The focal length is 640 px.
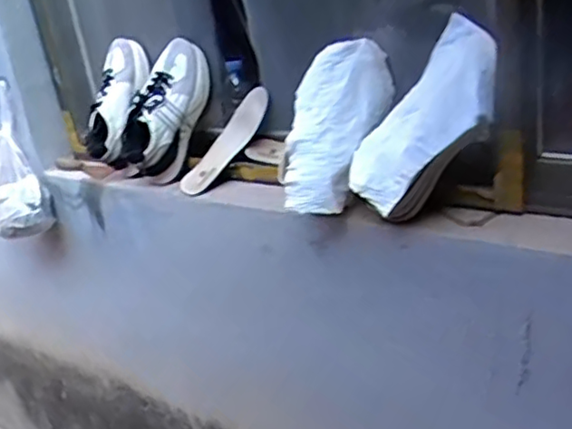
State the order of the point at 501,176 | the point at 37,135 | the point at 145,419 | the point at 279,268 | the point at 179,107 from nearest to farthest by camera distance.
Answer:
the point at 501,176 → the point at 279,268 → the point at 179,107 → the point at 37,135 → the point at 145,419

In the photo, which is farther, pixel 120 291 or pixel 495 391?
pixel 120 291

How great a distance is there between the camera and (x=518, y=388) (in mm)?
884

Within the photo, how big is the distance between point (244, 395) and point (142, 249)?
0.365 meters

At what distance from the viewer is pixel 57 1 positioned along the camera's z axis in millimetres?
1384

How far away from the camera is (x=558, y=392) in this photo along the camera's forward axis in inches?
33.65

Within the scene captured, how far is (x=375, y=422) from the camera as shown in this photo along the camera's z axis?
1.061 meters

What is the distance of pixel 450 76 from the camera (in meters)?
0.803

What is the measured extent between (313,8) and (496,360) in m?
0.642

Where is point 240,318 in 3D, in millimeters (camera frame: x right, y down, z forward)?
(-84, 194, 1191)

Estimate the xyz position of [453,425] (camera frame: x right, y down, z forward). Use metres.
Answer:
(0.253, 0.319, 0.961)

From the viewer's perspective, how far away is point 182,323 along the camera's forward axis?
131.9 centimetres

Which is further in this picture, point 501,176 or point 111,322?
point 111,322

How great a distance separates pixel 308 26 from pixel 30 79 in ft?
2.186

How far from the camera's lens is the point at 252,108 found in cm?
117.0

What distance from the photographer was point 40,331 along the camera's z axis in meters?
1.797

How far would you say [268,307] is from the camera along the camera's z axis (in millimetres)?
1130

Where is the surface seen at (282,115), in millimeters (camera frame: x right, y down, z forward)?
(-6, -177, 1142)

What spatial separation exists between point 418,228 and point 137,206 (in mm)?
620

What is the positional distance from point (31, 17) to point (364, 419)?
1066 mm

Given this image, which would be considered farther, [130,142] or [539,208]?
[130,142]

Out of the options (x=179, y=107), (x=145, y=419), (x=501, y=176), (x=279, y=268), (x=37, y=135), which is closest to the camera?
(x=501, y=176)

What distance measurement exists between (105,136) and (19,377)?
1164 millimetres
